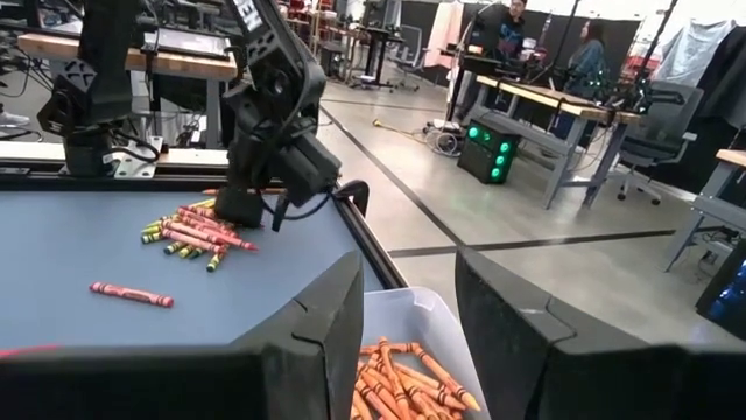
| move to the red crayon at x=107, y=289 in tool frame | left by 10.9 inches, then down by 6.1 inches, then forward by 8.8 inches |
